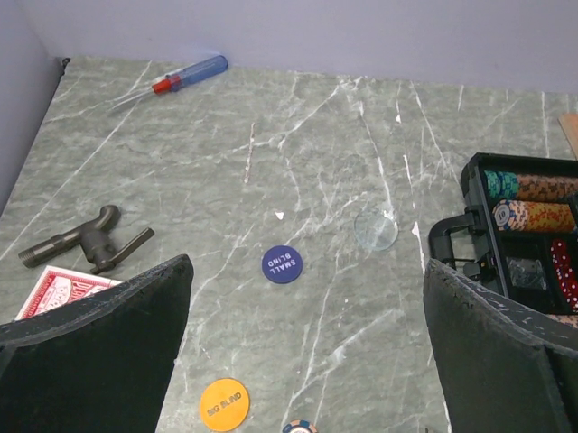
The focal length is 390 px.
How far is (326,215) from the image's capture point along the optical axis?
50.3 centimetres

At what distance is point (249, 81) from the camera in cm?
61.6

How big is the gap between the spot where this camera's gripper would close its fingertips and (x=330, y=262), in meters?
0.33

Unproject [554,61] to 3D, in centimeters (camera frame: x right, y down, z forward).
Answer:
(43.3, -25.4, 59.8)

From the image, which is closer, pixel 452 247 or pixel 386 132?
pixel 452 247

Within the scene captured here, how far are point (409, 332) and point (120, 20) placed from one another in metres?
0.58

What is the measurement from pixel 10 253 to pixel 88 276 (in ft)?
0.34

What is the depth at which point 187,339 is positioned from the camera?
1.380ft

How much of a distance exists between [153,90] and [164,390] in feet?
1.75

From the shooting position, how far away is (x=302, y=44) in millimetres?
597

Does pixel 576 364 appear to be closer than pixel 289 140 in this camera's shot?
Yes

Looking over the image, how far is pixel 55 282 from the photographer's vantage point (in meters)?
0.43

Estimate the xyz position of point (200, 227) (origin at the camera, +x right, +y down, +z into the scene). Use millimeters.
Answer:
(-106, 14, 487)

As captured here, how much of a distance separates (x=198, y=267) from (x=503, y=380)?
41.1 cm

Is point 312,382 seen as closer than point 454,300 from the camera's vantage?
No

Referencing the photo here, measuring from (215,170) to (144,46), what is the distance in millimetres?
248

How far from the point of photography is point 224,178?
0.52m

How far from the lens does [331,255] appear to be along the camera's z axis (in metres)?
0.47

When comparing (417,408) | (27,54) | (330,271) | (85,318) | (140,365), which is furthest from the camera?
(27,54)

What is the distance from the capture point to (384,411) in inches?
15.36

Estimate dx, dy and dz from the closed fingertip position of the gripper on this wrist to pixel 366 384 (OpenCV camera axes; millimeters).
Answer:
(74, 159, 254)

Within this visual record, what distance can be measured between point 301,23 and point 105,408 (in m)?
0.58

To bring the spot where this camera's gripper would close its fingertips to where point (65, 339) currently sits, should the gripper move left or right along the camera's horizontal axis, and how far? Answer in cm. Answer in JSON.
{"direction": "left", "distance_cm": 5.1}

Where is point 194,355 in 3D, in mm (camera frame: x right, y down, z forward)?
(-97, 145, 413)

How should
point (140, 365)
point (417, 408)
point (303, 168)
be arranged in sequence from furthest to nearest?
point (303, 168)
point (417, 408)
point (140, 365)

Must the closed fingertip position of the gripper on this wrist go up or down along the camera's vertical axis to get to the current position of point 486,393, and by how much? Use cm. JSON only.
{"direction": "down", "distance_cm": 2.3}

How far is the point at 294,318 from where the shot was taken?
43.5 centimetres
